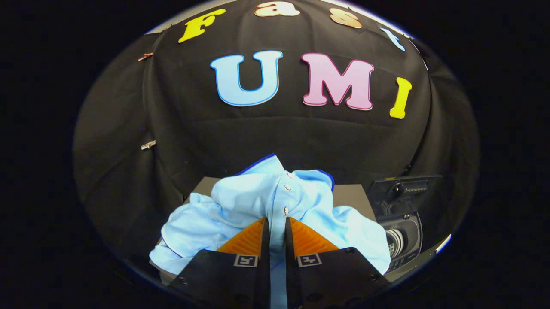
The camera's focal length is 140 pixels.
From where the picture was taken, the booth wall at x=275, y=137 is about 684 mm away.
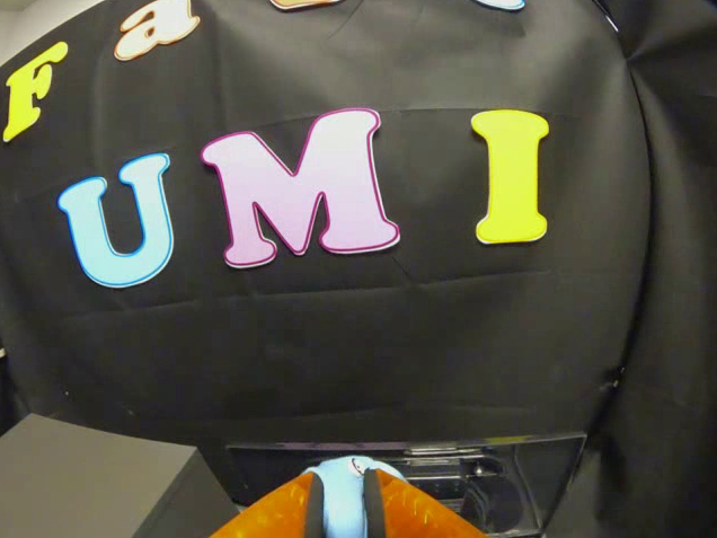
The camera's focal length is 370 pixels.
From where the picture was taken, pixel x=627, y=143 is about 654 mm away.
